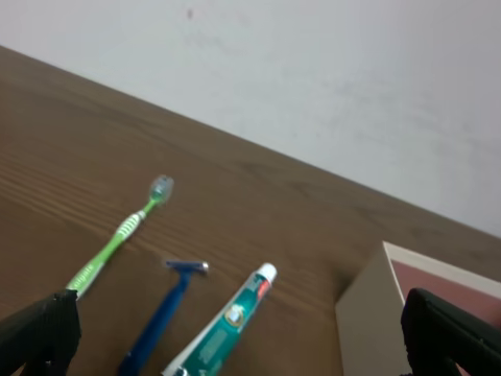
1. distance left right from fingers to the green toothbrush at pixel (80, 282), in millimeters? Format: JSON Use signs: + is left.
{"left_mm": 122}
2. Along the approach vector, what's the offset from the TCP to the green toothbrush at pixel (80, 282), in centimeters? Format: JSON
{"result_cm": 13.6}
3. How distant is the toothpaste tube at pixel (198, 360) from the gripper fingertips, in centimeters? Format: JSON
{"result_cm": 17.3}
